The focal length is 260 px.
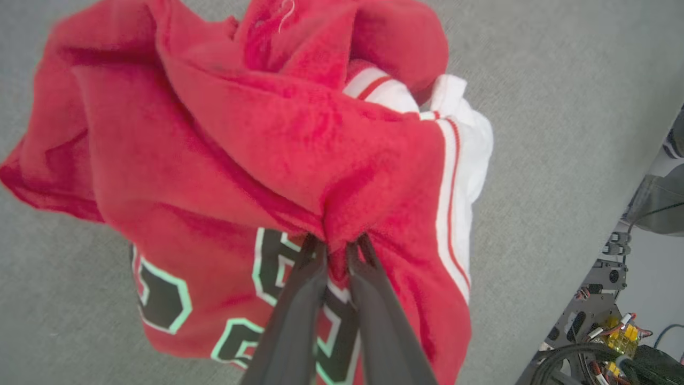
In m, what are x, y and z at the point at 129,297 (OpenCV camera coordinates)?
(-0.122, 0.065, 0.148)

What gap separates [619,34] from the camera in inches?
9.63

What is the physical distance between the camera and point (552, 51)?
222mm

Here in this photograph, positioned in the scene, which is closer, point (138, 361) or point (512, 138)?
point (138, 361)

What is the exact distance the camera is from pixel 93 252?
0.15m

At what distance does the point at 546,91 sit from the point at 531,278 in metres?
0.16

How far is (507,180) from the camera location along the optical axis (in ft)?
0.66

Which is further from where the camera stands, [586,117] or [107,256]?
[586,117]

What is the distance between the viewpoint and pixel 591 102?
22.8 cm

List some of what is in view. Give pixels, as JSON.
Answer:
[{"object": "garment", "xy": [256, 133]}]

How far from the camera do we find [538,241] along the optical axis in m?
0.21

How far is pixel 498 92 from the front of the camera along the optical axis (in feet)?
0.67

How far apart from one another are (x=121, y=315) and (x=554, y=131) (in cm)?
33.8

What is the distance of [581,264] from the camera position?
225 mm

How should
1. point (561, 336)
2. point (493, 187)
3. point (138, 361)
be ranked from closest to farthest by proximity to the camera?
point (138, 361) < point (493, 187) < point (561, 336)

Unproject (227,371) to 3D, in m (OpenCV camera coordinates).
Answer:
(-0.067, 0.111, 0.153)

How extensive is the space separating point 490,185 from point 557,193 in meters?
0.07

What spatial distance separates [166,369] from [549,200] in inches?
11.70
